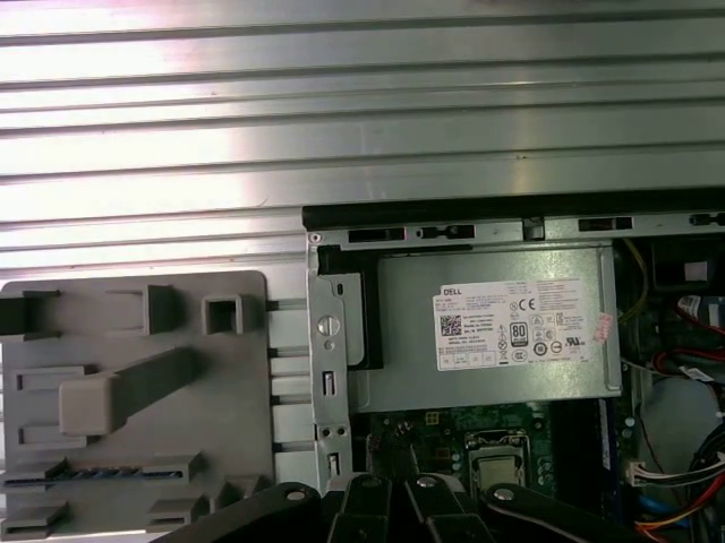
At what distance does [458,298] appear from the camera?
0.223 m

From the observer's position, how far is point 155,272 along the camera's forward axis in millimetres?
378

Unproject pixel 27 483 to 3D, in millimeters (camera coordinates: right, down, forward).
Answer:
(-256, 159, 341)

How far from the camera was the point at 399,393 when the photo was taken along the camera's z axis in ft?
0.726

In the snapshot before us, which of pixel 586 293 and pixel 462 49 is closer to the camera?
pixel 586 293

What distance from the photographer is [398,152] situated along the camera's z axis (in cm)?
38.5

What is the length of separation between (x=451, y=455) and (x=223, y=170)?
30.1cm

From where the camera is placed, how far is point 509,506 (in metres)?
0.091

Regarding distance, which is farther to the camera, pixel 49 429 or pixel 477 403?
pixel 49 429

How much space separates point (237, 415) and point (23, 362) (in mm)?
182

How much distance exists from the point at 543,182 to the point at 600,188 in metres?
0.051

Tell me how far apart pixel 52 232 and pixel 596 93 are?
1.590 feet

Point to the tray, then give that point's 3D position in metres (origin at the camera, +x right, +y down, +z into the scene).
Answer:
[171, 434], at (-0.156, 0.130, 0.367)

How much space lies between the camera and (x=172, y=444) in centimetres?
36.7

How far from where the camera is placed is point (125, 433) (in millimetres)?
366

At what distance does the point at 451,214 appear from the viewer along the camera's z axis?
213 mm

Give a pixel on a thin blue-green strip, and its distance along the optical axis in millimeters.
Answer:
[96, 471], 358 millimeters

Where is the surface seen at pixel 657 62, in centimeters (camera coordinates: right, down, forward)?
(26.1, -19.0, 39.1)

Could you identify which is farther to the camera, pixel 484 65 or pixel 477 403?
pixel 484 65
